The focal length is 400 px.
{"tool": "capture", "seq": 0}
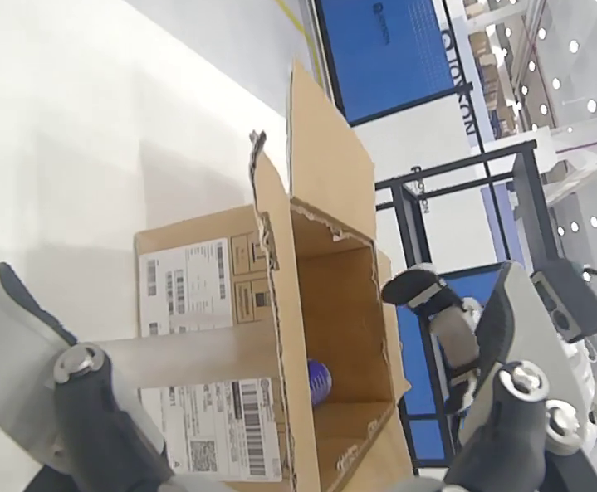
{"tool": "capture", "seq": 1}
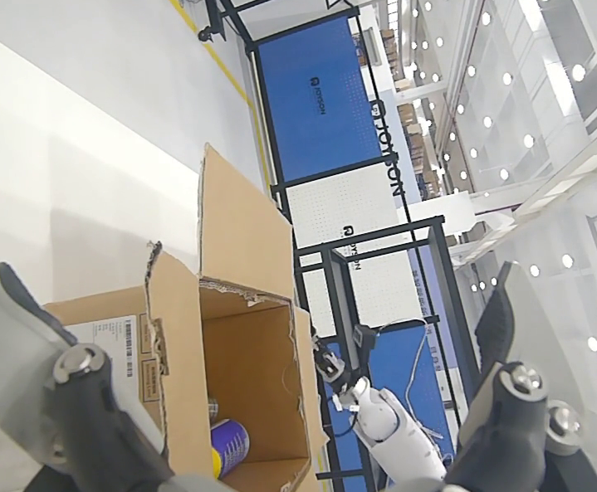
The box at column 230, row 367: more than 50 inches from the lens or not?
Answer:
no
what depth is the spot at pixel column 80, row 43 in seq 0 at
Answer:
roughly 14.1 inches
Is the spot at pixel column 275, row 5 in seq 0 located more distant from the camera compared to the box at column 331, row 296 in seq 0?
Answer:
yes
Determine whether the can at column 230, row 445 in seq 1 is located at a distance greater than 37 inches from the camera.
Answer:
no
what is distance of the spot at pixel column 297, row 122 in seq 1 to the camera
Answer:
roughly 143.7 inches
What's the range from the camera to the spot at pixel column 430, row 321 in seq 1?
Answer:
roughly 124.0 inches
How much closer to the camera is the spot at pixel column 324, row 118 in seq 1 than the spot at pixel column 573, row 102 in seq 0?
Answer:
76.5 inches
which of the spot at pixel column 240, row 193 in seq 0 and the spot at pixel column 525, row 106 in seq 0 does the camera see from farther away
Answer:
the spot at pixel column 525, row 106 in seq 0
